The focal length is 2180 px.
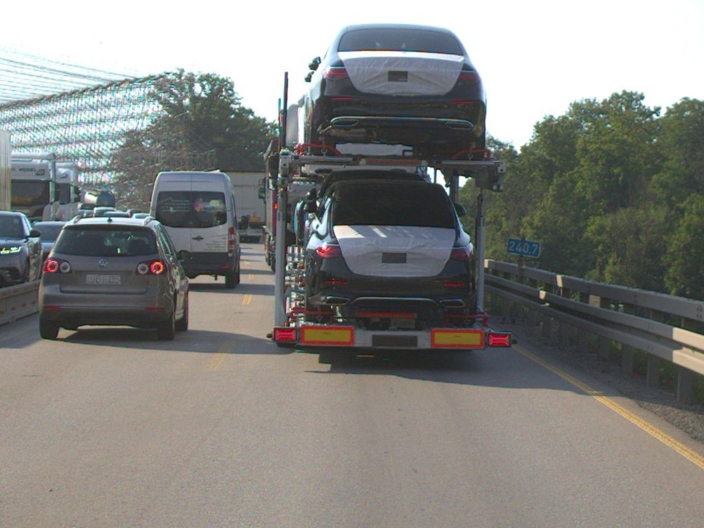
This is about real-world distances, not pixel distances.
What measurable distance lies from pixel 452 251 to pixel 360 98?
6.01ft

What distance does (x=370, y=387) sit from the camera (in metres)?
20.3

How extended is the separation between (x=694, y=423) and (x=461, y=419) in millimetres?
1861

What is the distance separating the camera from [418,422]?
662 inches

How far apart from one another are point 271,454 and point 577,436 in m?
2.74

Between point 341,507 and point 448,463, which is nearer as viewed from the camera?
point 341,507

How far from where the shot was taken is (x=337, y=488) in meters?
12.5

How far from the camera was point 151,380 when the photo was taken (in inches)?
803

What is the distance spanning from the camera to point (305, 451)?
14567mm

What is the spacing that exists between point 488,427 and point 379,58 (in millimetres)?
6923

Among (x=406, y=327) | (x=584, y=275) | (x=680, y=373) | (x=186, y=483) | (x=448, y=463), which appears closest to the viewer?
(x=186, y=483)

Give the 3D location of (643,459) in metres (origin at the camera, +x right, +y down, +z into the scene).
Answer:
(1.93, 1.28, 14.37)

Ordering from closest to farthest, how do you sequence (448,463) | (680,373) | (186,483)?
(186,483), (448,463), (680,373)

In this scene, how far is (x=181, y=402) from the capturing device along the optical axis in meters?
18.2

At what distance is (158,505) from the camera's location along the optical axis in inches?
457

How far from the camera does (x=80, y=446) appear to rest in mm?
14762

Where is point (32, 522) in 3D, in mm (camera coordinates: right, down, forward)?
(-1615, 1296, 11054)

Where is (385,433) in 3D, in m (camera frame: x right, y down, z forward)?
(0.24, 1.23, 15.97)

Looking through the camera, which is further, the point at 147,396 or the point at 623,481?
the point at 147,396

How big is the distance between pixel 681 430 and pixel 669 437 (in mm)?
549

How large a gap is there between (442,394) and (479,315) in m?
3.54

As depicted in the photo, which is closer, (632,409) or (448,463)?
(448,463)

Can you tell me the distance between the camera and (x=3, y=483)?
1267 centimetres
